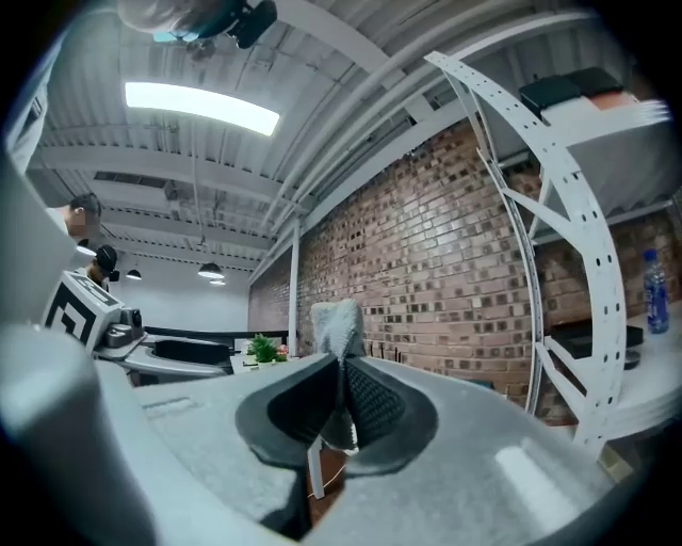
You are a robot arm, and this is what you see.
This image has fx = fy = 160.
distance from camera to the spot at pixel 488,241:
24.4 in
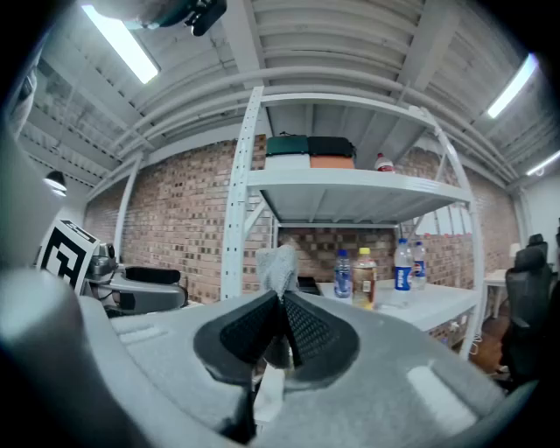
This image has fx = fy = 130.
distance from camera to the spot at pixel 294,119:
21.7 in
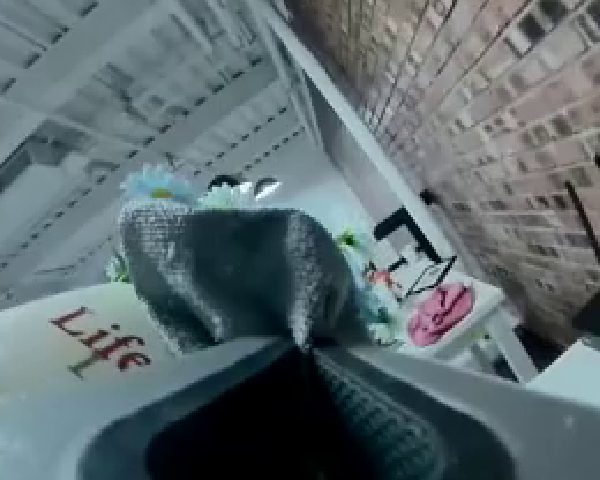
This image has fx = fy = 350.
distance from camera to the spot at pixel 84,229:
155.7 in
